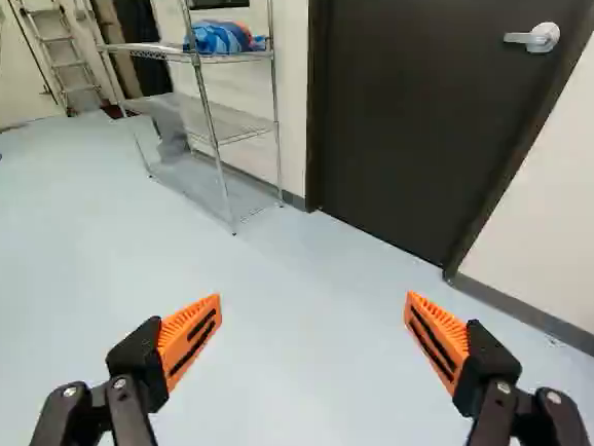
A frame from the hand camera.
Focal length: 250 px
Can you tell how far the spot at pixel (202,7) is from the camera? approximately 147.3 cm
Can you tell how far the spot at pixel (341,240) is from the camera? approximately 147.7 cm
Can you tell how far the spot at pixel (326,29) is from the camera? approximately 119.4 cm
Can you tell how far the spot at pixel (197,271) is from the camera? approximately 129.2 cm
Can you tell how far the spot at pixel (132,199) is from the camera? approximately 192.4 cm
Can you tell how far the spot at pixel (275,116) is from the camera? approximately 148.9 cm
